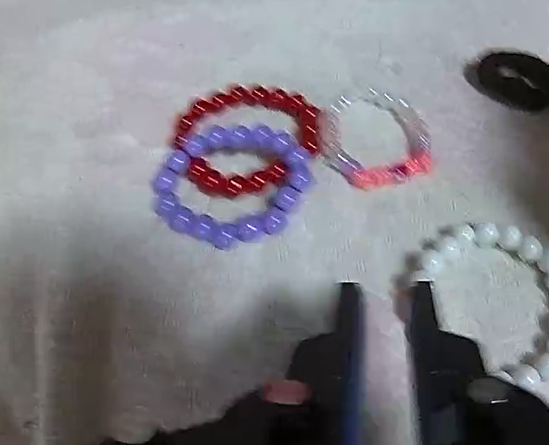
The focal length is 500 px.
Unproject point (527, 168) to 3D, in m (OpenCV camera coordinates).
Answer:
(0.110, -0.022, 0.194)

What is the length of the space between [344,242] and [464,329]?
0.053 meters

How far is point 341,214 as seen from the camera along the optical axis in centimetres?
18.5

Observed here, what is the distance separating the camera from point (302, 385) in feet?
0.270

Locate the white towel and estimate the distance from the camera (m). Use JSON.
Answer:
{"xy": [57, 5], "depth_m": 0.295}

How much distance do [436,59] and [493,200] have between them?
0.095m

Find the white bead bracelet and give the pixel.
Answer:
[529, 287]

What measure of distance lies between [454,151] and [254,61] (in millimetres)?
110

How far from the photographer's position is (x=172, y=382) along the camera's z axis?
151 mm

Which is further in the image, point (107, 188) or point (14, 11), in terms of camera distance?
point (14, 11)

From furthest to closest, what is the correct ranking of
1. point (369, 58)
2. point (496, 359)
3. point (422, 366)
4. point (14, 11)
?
point (14, 11)
point (369, 58)
point (496, 359)
point (422, 366)

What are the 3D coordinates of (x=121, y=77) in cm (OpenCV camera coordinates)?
(-8.1, -7.2, 23.9)

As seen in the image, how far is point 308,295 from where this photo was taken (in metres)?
0.167

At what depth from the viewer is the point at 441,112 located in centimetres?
21.5

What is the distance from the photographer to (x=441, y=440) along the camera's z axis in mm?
76

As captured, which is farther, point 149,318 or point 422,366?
point 149,318

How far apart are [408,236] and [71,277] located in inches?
5.02

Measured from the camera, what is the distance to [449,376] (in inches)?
3.42

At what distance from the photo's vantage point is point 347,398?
82mm

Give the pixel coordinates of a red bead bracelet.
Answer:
[311, 125]
